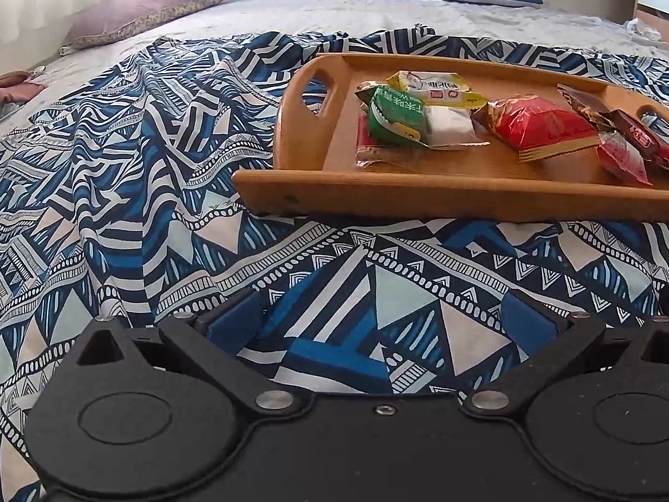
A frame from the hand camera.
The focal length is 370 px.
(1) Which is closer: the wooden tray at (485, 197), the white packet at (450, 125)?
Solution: the wooden tray
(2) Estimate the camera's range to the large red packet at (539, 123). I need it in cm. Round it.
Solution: 21cm
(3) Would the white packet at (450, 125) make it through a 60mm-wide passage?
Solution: yes
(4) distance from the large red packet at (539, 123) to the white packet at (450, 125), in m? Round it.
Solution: 0.06m
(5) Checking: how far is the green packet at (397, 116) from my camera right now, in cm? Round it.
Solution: 22cm
